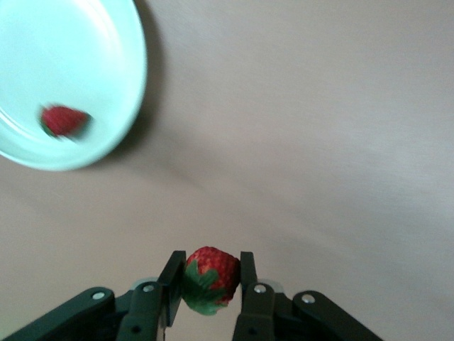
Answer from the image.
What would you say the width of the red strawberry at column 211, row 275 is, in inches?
1.1 in
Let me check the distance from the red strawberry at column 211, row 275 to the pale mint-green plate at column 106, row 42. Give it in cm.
21.7 cm
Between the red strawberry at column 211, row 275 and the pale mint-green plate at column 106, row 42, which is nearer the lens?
The red strawberry
